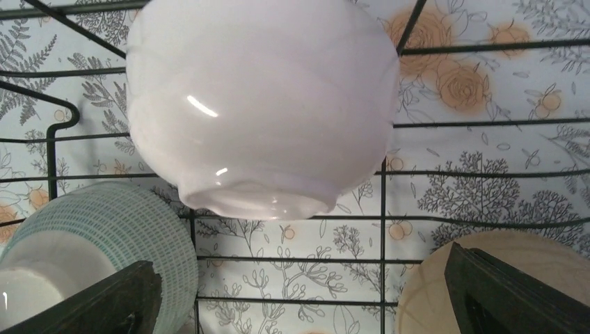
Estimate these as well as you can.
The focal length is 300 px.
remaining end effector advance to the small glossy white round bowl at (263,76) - 1 cm.
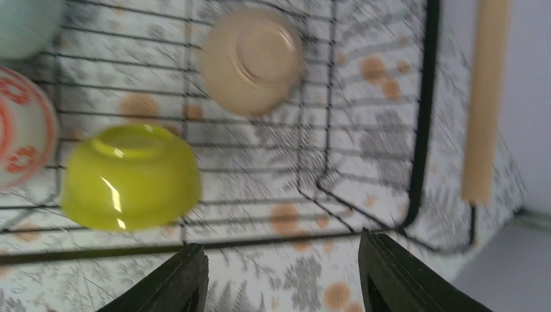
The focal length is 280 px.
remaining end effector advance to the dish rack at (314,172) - 26 cm.
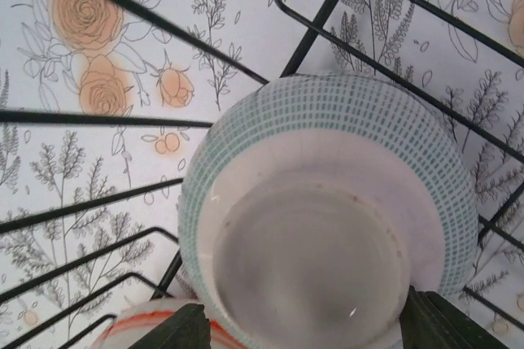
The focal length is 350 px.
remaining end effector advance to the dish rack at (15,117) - 11 cm.
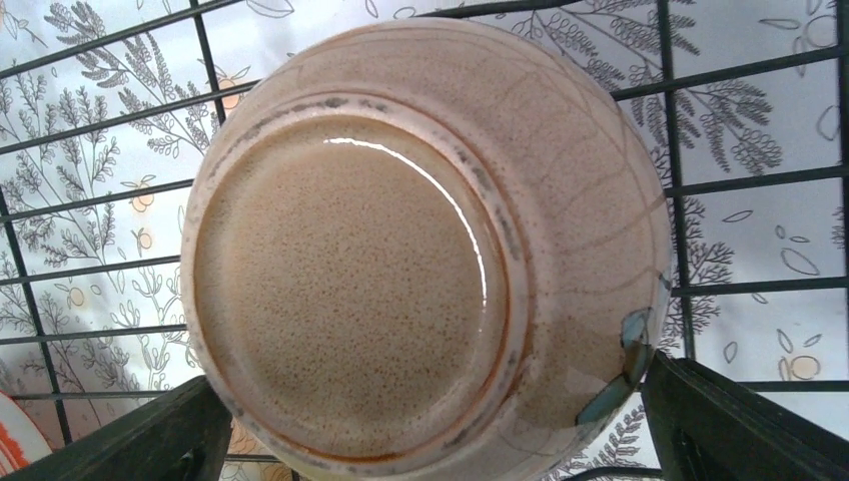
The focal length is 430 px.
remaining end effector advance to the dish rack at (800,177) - 5 cm.
